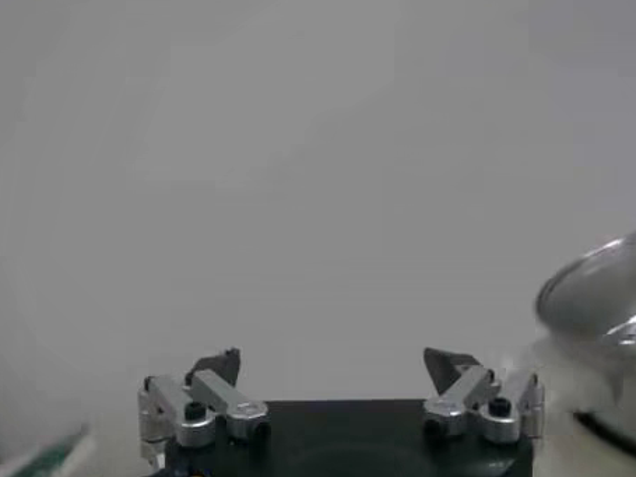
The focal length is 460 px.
> Depth of pixel (456, 298) from the viewer? In m, please.
0.609
> Is pixel (618, 315) farther from the camera than pixel (147, 51), or is it the other way around?
pixel (147, 51)
> Guess how far pixel (474, 70) is from the lens. In m, please.
0.584
> From the viewpoint of this shot, is pixel (213, 165) under 1 m away? Write 1 for yes and 0 for no.
1
> how far apart pixel (583, 224) and pixel (618, 315)
In m, please.
0.246
> Need depth of pixel (480, 21) from the camera. In m, please.
0.580
